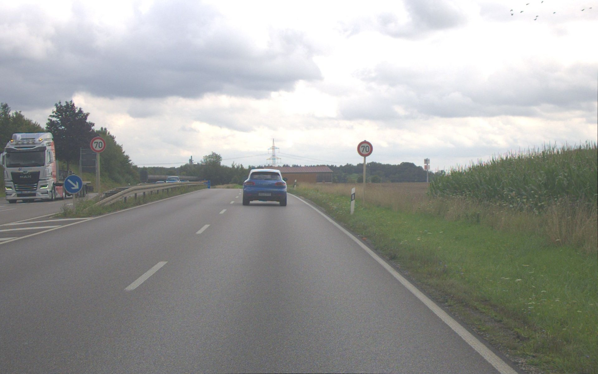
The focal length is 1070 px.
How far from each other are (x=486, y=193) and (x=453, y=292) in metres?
20.8

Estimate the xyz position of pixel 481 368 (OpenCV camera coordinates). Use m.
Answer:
(1.46, 1.45, 8.40)

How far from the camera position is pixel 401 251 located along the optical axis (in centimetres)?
1942

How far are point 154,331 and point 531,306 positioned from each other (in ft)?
14.0

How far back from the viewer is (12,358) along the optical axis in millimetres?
8677

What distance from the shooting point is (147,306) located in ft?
38.9

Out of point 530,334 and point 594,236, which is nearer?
point 530,334

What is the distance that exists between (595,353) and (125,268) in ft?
29.2

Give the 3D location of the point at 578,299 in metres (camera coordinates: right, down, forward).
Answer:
(3.41, 1.41, 12.93)

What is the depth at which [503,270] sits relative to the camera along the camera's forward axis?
1568cm

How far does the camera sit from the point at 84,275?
15373 millimetres

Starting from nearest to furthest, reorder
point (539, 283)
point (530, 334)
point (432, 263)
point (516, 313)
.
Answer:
point (530, 334) < point (516, 313) < point (539, 283) < point (432, 263)

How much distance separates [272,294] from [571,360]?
513 centimetres

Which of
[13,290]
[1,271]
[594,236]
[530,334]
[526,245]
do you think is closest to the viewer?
[530,334]

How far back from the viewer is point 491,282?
14.4m

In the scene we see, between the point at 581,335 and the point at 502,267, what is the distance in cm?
614

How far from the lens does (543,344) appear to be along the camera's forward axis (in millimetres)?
9771

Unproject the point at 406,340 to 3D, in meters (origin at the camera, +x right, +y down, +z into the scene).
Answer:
(1.00, 1.42, 9.76)

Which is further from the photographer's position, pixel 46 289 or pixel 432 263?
pixel 432 263

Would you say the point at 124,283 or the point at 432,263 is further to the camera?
the point at 432,263

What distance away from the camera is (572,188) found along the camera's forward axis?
24.1m

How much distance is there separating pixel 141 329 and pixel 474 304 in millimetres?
4332

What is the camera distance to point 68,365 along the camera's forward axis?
8420 mm
